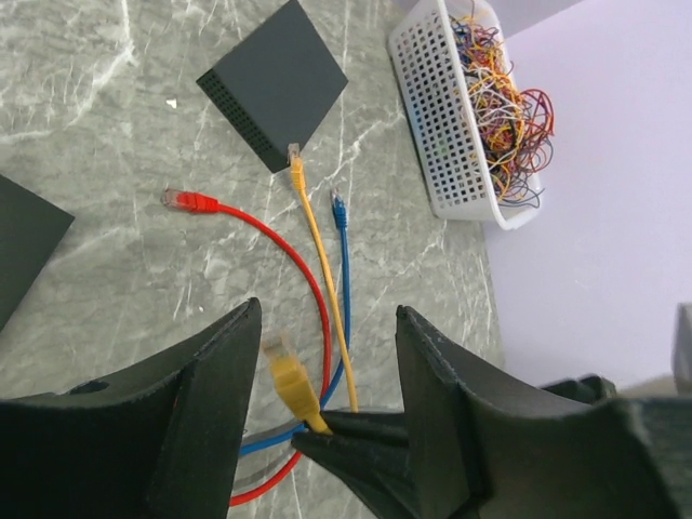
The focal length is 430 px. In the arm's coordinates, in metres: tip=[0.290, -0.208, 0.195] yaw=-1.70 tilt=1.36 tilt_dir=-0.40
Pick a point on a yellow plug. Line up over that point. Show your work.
Yellow plug: pixel (294, 388)
Spot straight below the gripper: (107, 352)
Offset right in the image ≈ 0.013 m
Offset up in the image ≈ -0.024 m
Image right, in the arm's axes = (cos(yaw), sin(yaw)) = (cos(-1.70), sin(-1.70)) = (-0.129, -0.992)
Image up, in the arm's axes = (-sin(yaw), cos(yaw)) = (0.992, -0.129)
Move = offset right × image right + offset up × image up = 0.013 × (-0.129, -0.992) + (-0.024) × (0.992, -0.129) = (-0.025, -0.010) m
Target = tip + move = (0.290, -0.208) + (-0.025, -0.010) = (0.265, -0.218) m
Distance to move = √((-0.025)² + (-0.010)²) = 0.027 m
Lined up already (within 0.02 m)? 0.027 ≥ 0.02, so no
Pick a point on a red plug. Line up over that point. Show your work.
Red plug: pixel (186, 200)
Spot straight below the gripper: (107, 352)
Offset right in the image ≈ 0.029 m
Offset up in the image ≈ 0.111 m
Image right, in the arm's axes = (cos(yaw), sin(yaw)) = (cos(-1.70), sin(-1.70)) = (-0.129, -0.992)
Image up, in the arm's axes = (-sin(yaw), cos(yaw)) = (0.992, -0.129)
Move = offset right × image right + offset up × image up = 0.029 × (-0.129, -0.992) + 0.111 × (0.992, -0.129) = (0.106, -0.043) m
Target = tip + move = (0.290, -0.208) + (0.106, -0.043) = (0.396, -0.251) m
Distance to move = √(0.106² + (-0.043)²) = 0.114 m
Lined up already (within 0.02 m)? 0.114 ≥ 0.02, so no
